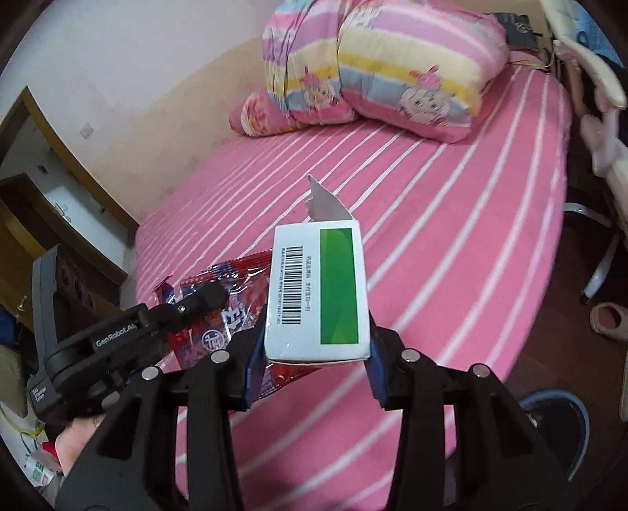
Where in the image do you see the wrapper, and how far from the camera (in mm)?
(246, 298), 172 mm

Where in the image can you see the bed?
[451,236]

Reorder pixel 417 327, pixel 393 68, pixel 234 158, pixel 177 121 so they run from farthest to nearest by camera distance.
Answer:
pixel 177 121 → pixel 234 158 → pixel 393 68 → pixel 417 327

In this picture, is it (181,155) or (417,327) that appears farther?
(181,155)

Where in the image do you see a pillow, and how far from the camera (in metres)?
(373, 71), 0.378 metres

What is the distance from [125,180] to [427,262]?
1.73 meters

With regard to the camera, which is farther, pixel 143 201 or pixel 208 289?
pixel 143 201

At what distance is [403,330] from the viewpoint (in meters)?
0.25

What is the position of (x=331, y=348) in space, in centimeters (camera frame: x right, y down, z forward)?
(0.6, 3.7, 8.7)

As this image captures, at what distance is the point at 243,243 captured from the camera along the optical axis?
1.612 feet

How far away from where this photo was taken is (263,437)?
230mm

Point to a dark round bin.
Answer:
[557, 429]

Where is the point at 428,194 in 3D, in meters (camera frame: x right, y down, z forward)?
(0.179, -0.091, 0.347)

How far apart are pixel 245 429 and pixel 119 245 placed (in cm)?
370.2

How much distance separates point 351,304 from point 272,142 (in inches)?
34.33

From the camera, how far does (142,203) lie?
1320 millimetres

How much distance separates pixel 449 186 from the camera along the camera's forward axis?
0.34m

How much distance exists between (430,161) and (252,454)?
54.6 cm

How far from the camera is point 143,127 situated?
1.12m

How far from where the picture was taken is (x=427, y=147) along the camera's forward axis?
42.5 centimetres

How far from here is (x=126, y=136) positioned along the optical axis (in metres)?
1.07
